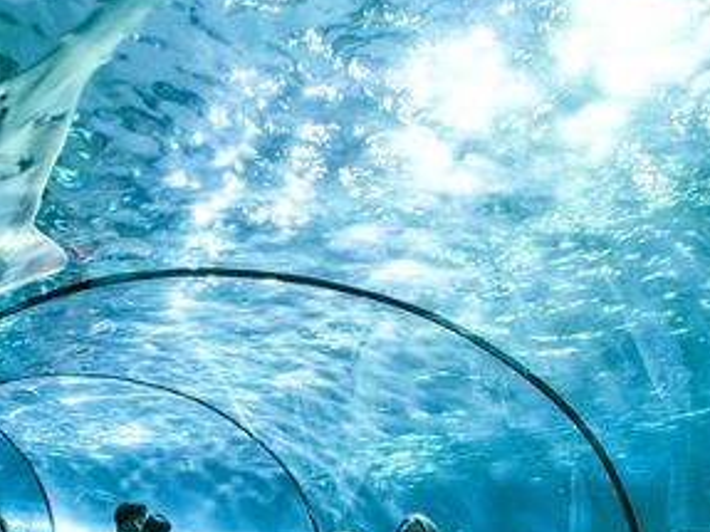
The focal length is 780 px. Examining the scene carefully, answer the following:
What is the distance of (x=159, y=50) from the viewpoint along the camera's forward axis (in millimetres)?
4573

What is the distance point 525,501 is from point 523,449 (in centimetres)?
682

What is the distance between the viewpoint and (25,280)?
612cm

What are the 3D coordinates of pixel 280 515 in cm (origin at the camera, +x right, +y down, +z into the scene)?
(-226, 708, 2132)

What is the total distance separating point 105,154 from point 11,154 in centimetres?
70

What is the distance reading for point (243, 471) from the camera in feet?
65.8

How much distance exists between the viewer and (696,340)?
17.6 meters

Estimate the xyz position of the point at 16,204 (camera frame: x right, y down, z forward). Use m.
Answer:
(-2.37, -0.43, 5.09)

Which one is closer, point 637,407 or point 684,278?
point 684,278

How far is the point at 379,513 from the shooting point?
861 inches

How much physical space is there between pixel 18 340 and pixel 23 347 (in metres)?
0.38

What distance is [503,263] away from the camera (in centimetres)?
934

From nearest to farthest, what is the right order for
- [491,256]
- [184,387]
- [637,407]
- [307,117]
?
[307,117] < [491,256] < [184,387] < [637,407]

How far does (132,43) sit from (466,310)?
280 inches

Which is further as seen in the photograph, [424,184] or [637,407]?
[637,407]

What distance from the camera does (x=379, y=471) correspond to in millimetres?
21212

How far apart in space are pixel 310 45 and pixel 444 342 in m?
10.1

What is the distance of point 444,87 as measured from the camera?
555 centimetres

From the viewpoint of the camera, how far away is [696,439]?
2938 cm

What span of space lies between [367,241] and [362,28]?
2952mm

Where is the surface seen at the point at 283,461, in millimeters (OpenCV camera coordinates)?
(-1085, 2721, 10545)

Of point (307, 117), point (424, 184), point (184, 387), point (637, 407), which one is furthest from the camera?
point (637, 407)
